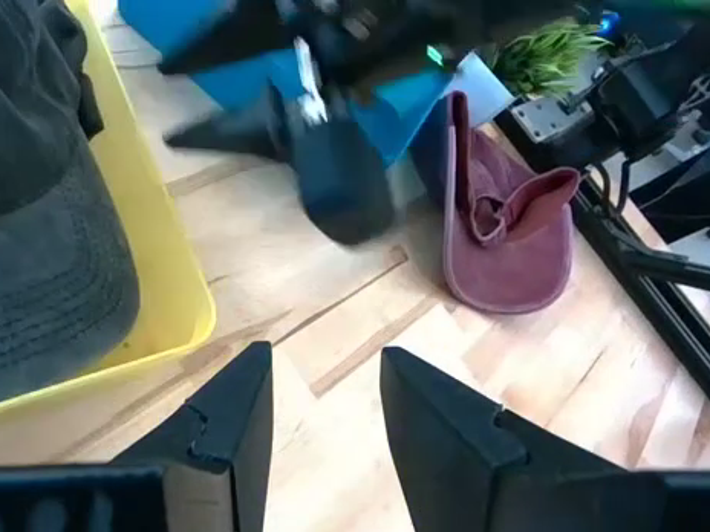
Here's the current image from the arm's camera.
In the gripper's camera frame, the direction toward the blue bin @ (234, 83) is up.
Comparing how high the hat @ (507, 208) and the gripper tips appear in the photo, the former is higher.
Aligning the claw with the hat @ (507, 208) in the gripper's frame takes 0.193 m to the right and 0.039 m down.
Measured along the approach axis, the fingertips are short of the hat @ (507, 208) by 0.363 m.
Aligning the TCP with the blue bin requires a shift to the left.
